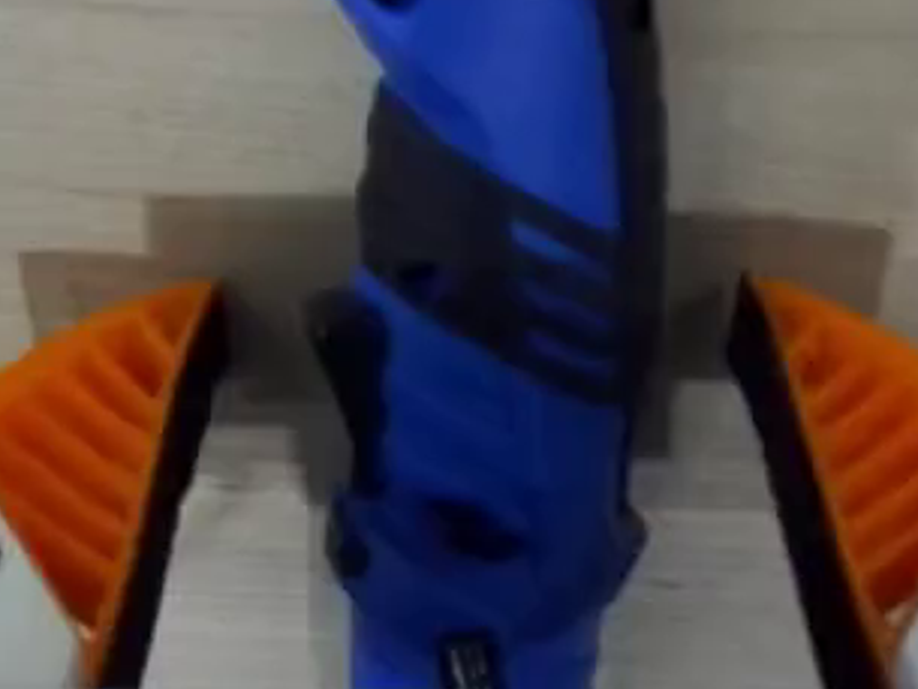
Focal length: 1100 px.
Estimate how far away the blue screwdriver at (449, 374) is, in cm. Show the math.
Real size ~ 5.7 cm
Edge pixels: (324, 370), (649, 381)
Size in the image = sqrt((649 - 324)**2 + (381 - 370)**2) = 325 px
Distance from the camera = focal length * real size / size in the image = 1100 * 5.7 / 325 = 19.3 cm
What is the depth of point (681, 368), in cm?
21.4
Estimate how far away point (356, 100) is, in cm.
18.7
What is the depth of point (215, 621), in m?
0.241
